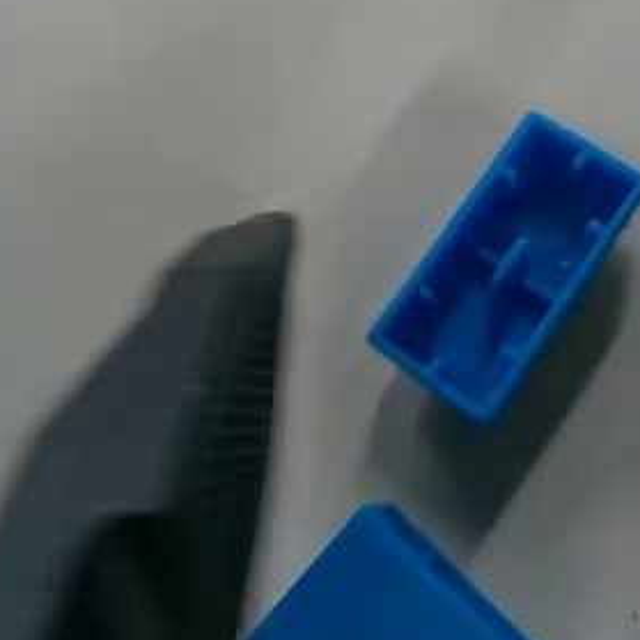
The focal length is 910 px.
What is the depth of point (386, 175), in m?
0.120
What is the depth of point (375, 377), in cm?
11.2
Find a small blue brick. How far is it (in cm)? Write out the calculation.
Pixel: (473, 320)
Opposite edges: (427, 384), (596, 147)
Apparent span = √((596 − 427)² + (384 − 147)²) = 291 px
True span ≈ 3.3 cm
Distance from the camera = focal length × true span ÷ apparent span = 910 × 3.3 ÷ 291 = 10.3 cm
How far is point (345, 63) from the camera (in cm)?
12.7
